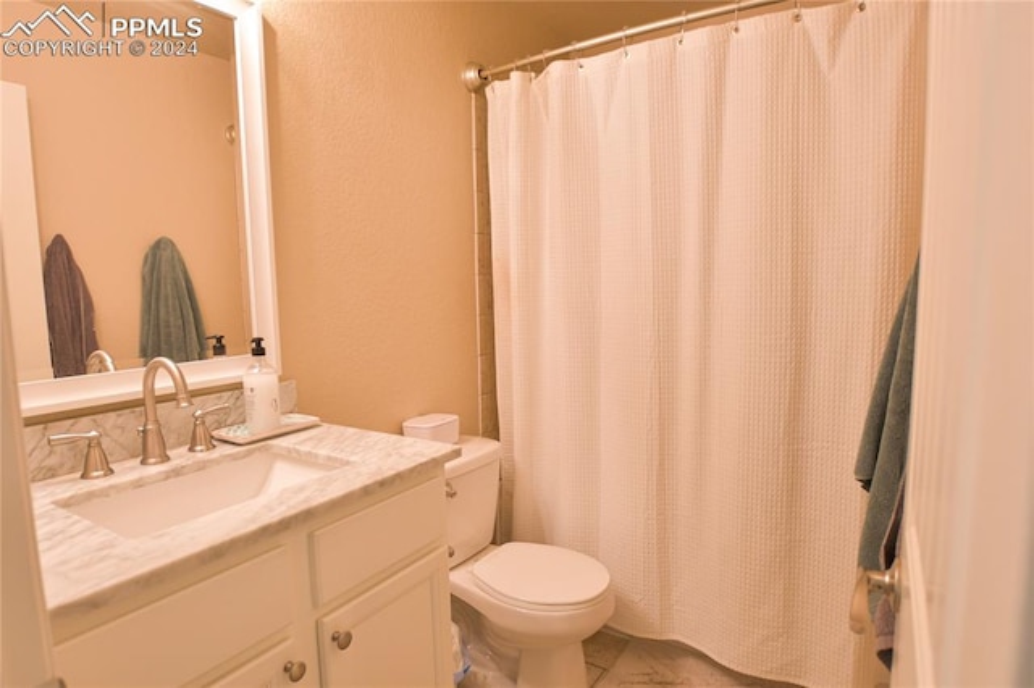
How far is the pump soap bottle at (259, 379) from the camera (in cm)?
139.8
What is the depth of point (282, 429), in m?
1.42
